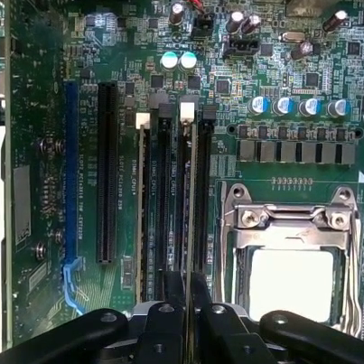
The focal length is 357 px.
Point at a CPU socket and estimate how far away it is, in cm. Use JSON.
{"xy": [289, 252], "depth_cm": 18.1}
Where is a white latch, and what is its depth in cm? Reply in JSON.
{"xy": [185, 111], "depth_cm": 16.4}
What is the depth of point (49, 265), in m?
0.15
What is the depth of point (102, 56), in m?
0.18
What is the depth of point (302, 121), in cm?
18.3
